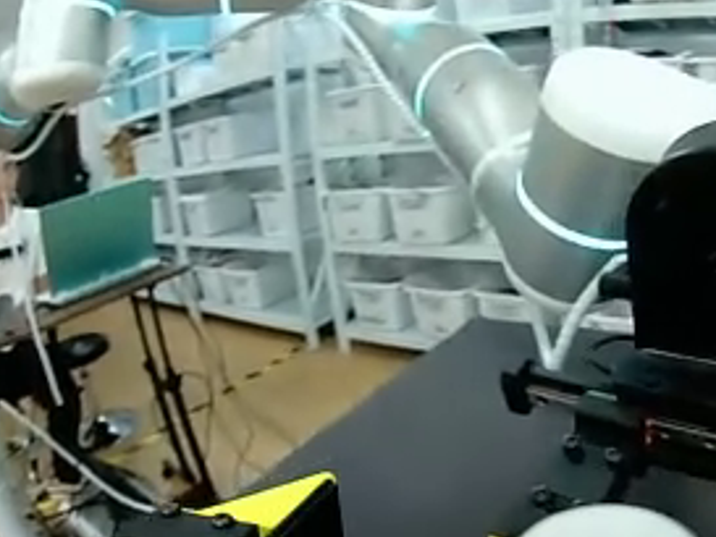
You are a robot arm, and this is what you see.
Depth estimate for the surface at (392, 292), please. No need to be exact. Estimated at 2.3 m.
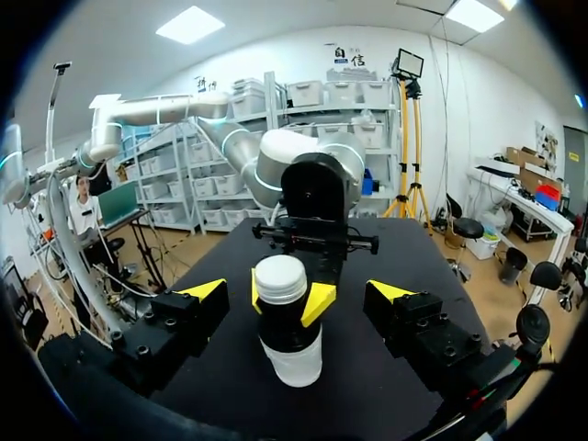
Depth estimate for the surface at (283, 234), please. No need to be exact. Estimated at 0.2 m.
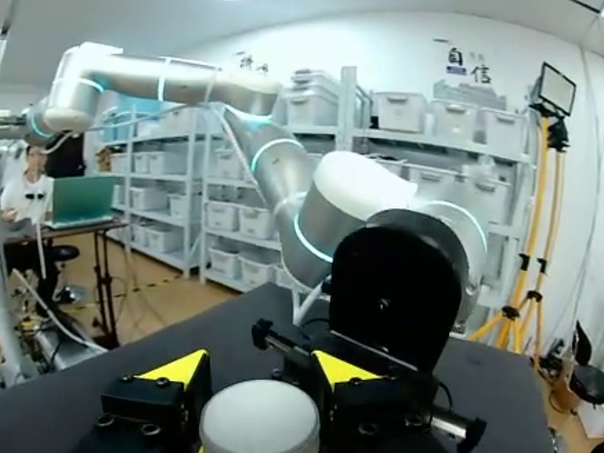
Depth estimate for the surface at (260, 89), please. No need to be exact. Estimated at 0.5 m.
